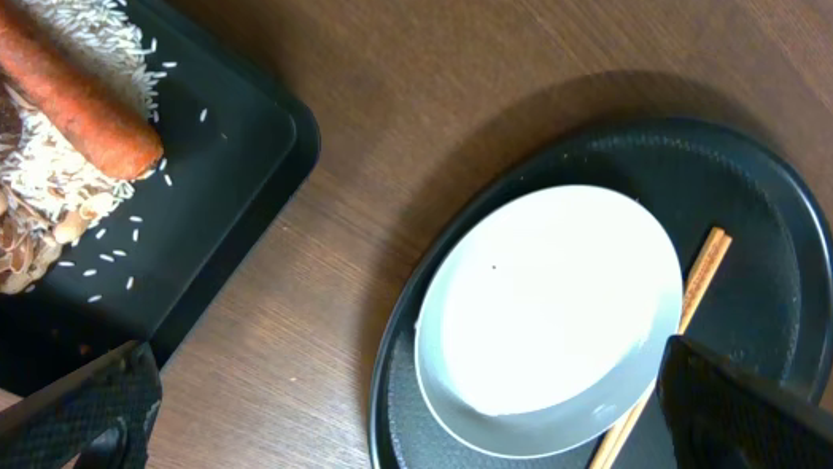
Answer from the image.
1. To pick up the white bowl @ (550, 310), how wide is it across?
7.5 inches
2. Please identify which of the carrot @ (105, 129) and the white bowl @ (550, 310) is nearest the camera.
the carrot
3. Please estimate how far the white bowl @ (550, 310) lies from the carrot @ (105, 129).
10.9 inches
